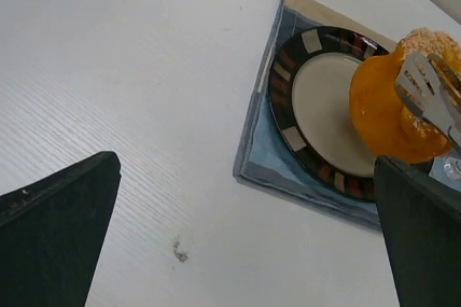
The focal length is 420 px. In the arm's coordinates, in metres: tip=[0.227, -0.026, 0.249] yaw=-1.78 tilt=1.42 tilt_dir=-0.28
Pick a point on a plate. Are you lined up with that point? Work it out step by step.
Plate: at (315, 64)
Spot straight below the gripper: (136, 269)
Error right in the picture ≈ 0.167 m
Error up in the picture ≈ 0.239 m
Picture right, in the arm's axes = (cos(yaw), sin(yaw)) = (cos(-1.78), sin(-1.78)) = (-0.208, -0.978)
Picture up, in the arm's axes = (-sin(yaw), cos(yaw)) = (0.978, -0.208)
Move = error right · picture right + error up · picture up = 0.167 · (-0.208, -0.978) + 0.239 · (0.978, -0.208) = (0.199, -0.213) m
New position = tip + move = (0.227, -0.026) + (0.199, -0.213) = (0.426, -0.239) m
Distance to move = √(0.199² + (-0.213)²) = 0.291 m
Lined up (within 0.02 m)? 0.291 ≥ 0.02, so no
